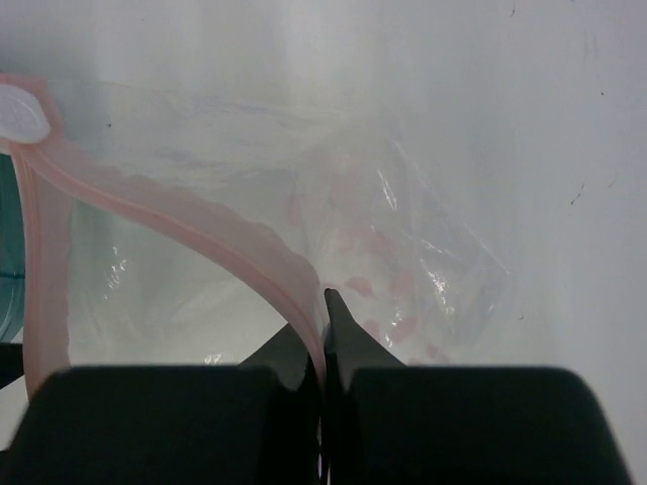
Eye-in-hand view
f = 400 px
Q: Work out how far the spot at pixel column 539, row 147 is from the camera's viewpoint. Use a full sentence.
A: The distance between the lens and the spot at pixel column 539, row 147 is 37.6 cm.
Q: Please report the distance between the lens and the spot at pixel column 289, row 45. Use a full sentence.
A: The distance between the lens and the spot at pixel column 289, row 45 is 35.7 cm.
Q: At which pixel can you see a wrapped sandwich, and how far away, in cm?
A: I can't find the wrapped sandwich in this picture.
